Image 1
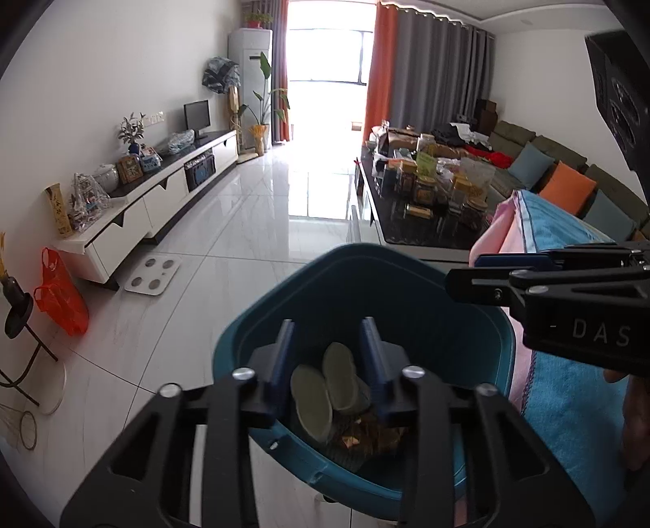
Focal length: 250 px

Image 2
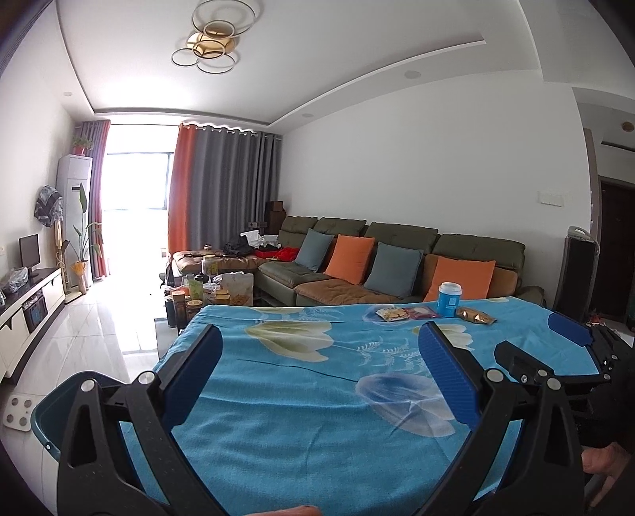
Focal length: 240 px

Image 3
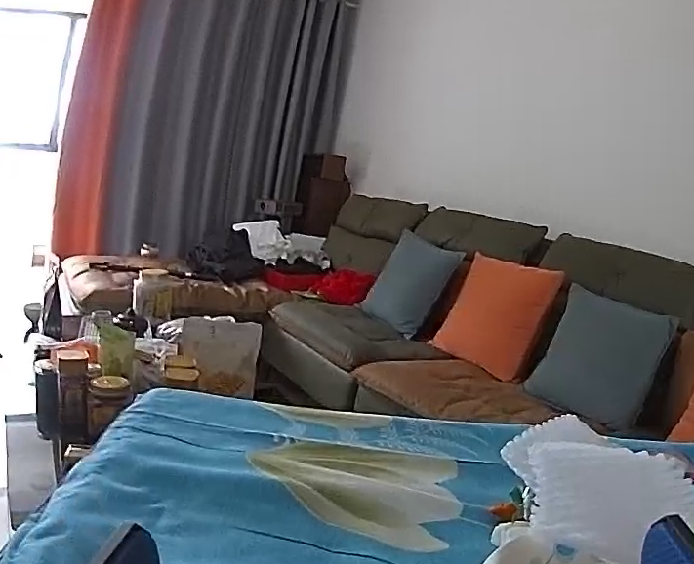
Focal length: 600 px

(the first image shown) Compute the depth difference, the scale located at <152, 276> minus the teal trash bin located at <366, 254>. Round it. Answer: ~0.9 m
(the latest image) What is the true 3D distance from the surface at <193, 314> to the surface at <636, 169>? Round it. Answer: ~1.9 m
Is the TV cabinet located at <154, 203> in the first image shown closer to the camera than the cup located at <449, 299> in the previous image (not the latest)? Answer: no
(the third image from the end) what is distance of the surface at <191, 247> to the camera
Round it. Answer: ~1.4 m
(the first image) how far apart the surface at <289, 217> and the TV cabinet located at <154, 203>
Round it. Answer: ~1.0 m
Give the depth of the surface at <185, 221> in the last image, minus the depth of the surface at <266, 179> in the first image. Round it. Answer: 1.7 m
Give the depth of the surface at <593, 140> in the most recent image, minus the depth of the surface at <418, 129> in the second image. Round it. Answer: 0.3 m
